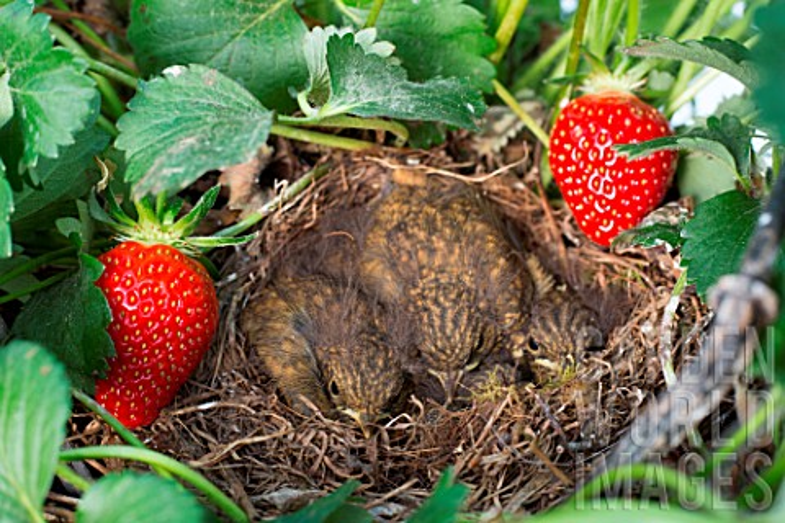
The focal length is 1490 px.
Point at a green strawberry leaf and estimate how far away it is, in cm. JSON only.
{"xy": [390, 89], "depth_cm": 31.7}
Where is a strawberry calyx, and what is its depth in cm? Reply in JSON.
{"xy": [162, 221], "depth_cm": 33.4}
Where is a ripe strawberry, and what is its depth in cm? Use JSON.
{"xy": [156, 304], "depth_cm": 32.7}
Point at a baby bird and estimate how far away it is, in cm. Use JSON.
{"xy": [329, 327], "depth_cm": 35.8}
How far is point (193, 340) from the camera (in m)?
0.335
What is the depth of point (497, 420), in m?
0.334
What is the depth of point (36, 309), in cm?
32.6
